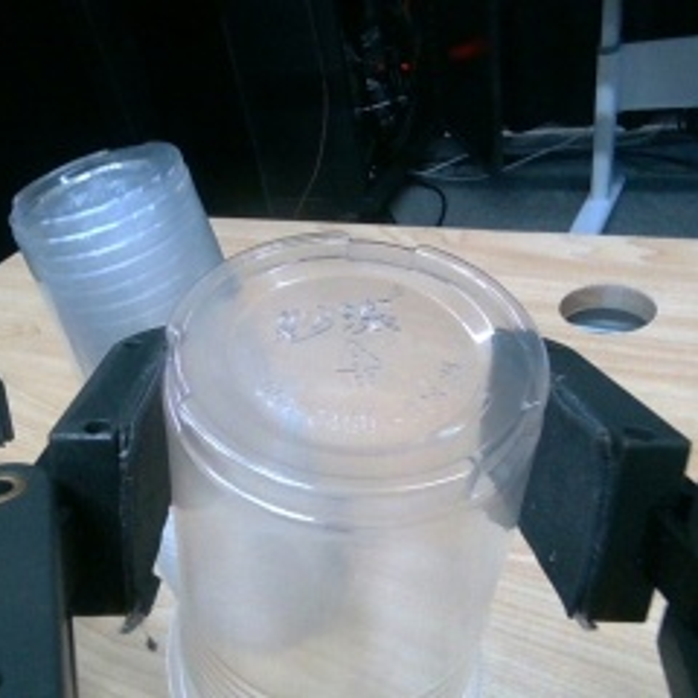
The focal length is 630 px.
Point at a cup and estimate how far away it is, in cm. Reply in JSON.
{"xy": [356, 385], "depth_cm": 8.3}
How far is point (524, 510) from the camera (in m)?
0.091
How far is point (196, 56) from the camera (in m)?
1.539
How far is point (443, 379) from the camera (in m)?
0.082
